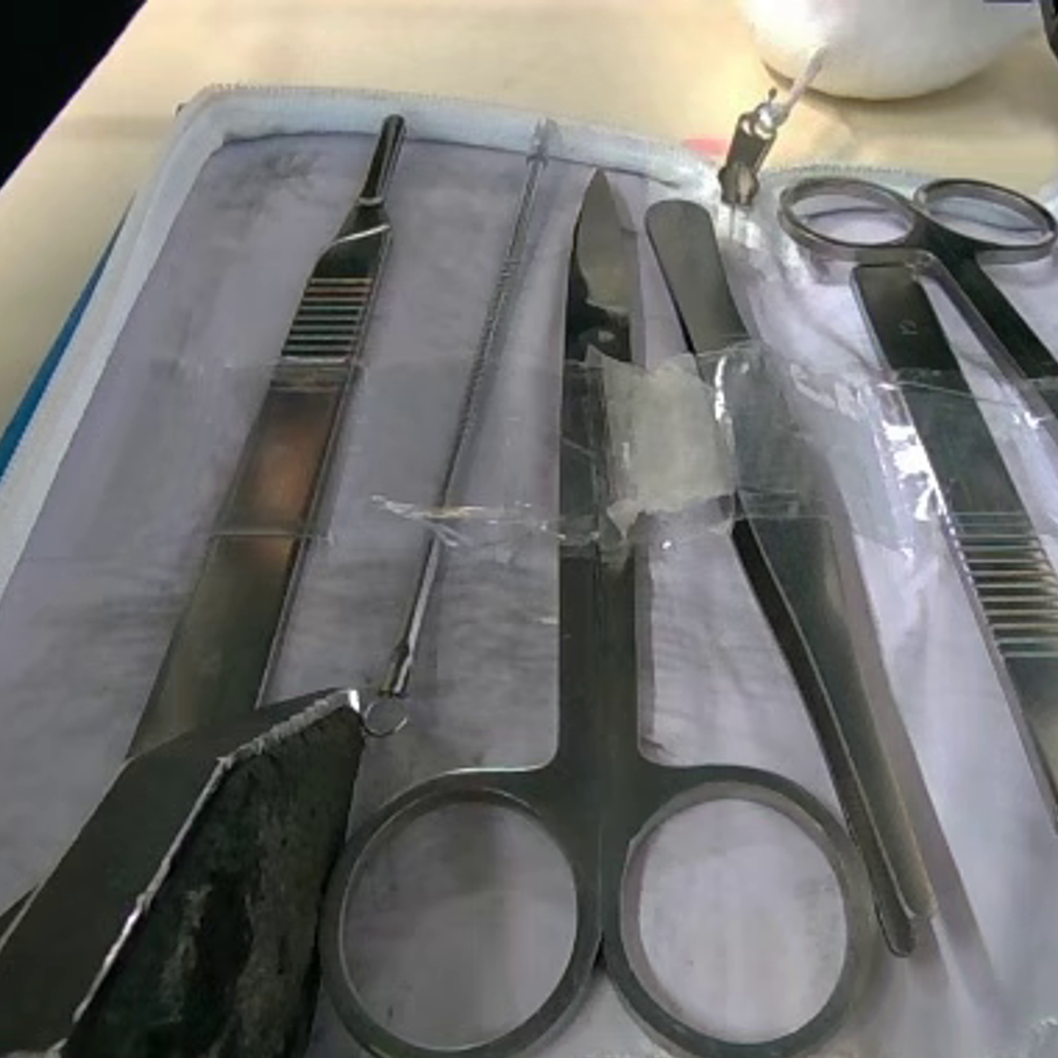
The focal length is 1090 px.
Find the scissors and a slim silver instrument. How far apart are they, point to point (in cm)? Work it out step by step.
Scissors: at (597, 794), depth ≈ 9.7 cm
Slim silver instrument: at (1042, 655), depth ≈ 10.9 cm
Gap in the image plane ≈ 4.6 cm
Depth gap = 10.9 - 9.7 = 1.2 cm
Distance = sqrt(gap in the image plane^2 + depth gap^2) = sqrt(4.6^2 + 1.2^2) = 4.8 cm
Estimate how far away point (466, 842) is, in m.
0.094
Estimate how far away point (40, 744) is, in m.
0.100
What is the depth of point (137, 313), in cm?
14.4
